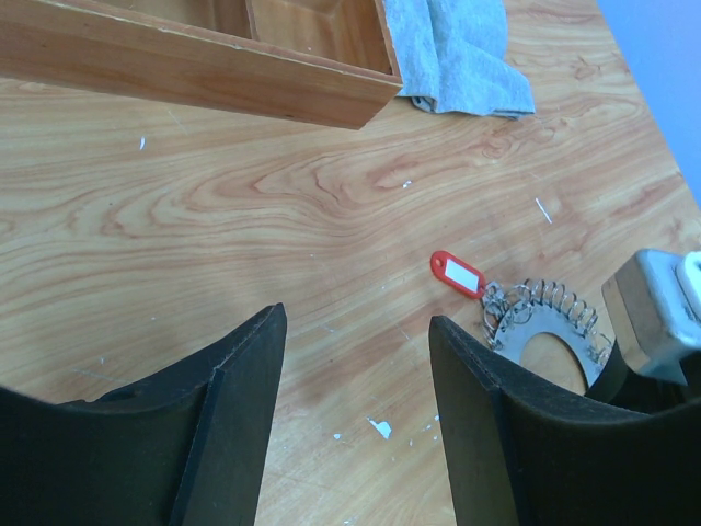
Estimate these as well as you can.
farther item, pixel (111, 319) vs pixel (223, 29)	pixel (223, 29)
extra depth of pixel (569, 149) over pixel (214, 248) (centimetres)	22.9
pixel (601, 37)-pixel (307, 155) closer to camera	pixel (307, 155)
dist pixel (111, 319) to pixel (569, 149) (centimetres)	44.0
